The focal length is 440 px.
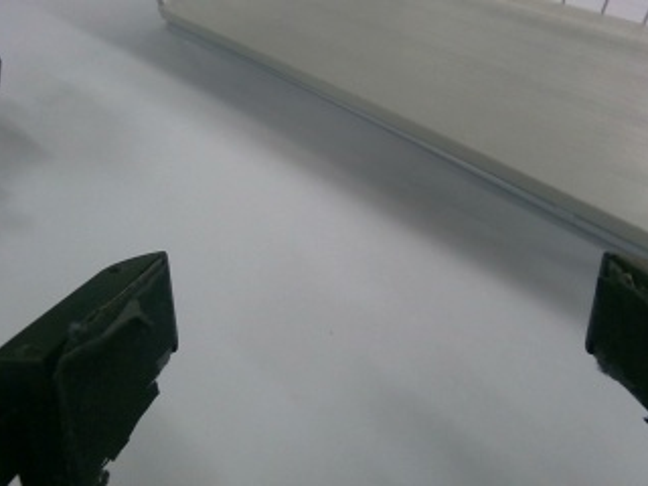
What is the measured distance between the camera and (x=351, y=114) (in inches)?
10.31

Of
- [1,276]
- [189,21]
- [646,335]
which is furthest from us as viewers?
[189,21]

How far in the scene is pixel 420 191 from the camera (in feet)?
0.723

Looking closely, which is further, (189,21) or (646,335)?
(189,21)

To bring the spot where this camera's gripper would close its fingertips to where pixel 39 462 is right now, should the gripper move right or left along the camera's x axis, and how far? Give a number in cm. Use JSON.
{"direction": "left", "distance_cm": 5.3}

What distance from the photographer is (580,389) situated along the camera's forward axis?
0.156m

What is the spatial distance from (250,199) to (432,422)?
14.0cm

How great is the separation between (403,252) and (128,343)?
14.4cm

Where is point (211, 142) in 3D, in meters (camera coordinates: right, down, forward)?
(-0.066, -0.060, 0.265)

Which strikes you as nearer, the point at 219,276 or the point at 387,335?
the point at 387,335

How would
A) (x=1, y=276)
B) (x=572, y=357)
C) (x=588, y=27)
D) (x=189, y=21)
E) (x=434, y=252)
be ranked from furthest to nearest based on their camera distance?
(x=189, y=21) → (x=588, y=27) → (x=1, y=276) → (x=434, y=252) → (x=572, y=357)

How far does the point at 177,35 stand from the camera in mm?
345

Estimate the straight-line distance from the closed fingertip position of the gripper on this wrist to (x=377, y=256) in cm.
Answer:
9.0

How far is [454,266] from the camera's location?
0.632 ft

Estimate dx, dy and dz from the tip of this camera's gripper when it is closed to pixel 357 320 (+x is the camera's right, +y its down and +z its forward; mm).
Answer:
(1, 26, 72)

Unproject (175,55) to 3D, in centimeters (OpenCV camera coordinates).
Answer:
(-10.9, -13.8, 32.8)

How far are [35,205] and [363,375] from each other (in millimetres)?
209

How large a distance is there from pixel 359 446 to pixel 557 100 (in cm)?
19.6

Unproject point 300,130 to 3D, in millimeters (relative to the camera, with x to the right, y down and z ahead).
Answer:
(-13, -66, 260)

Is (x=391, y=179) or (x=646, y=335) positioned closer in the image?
(x=646, y=335)

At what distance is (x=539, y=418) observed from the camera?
15.2cm

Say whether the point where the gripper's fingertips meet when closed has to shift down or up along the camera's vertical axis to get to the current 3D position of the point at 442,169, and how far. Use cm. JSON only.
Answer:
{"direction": "up", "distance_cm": 4.5}

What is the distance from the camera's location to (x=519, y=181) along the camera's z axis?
200mm

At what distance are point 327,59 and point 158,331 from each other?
231 millimetres

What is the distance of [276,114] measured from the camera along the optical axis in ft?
0.894

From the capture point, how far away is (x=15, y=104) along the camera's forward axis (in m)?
0.315

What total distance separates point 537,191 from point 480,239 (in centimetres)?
3.4
